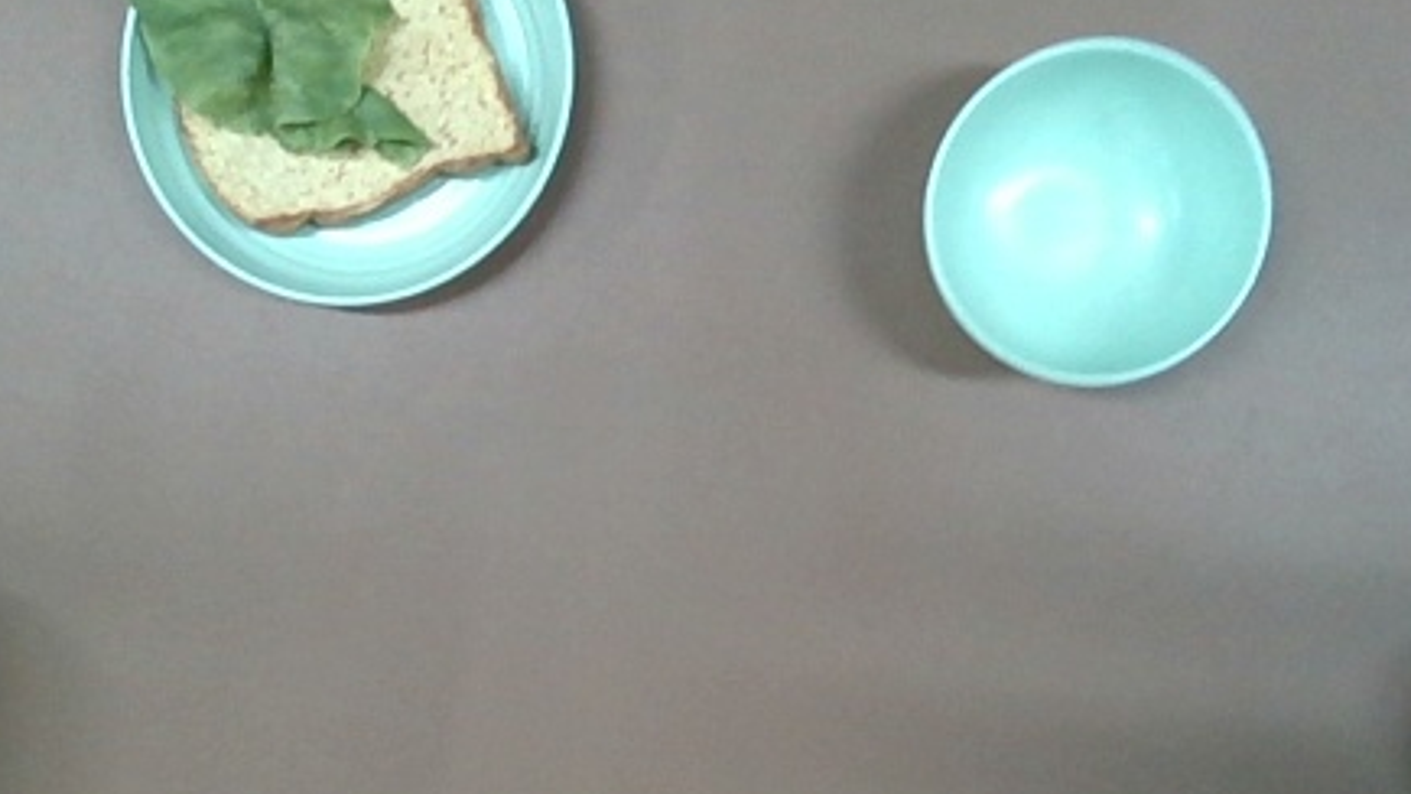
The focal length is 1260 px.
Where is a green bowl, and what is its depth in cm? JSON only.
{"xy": [1103, 183], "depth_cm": 53.4}
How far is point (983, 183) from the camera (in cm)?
53.3
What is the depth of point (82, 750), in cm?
60.4
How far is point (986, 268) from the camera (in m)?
0.536
